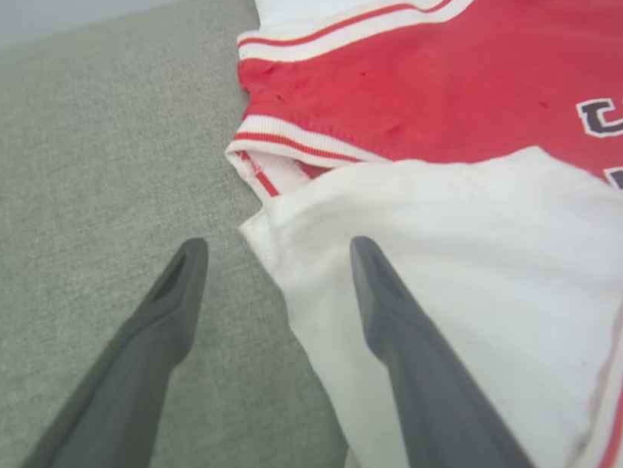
The camera sees the sleeve near (478,265) at a depth of 13.0 centimetres.
The camera sees the spot at pixel (356,94) at a depth of 18.2 centimetres.
The camera sees the spot at pixel (19,127) at a depth of 18.3 centimetres.
The camera sees the spot at pixel (134,388) at a depth of 6.6 centimetres.
The camera sees the spot at pixel (49,374) at a depth of 12.3 centimetres.
The camera sees the spot at pixel (233,11) at a depth of 23.8 centimetres.
The distance between the lens and the spot at pixel (264,103) is 16.5 centimetres.
